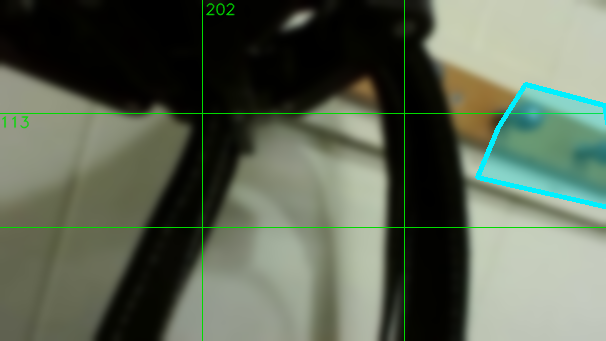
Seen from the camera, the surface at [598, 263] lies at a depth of 34cm.
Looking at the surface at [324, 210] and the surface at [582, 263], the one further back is the surface at [582, 263].
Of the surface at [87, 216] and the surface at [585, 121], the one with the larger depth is the surface at [585, 121].
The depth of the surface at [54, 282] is 22cm.
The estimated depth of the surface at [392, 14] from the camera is 8cm.
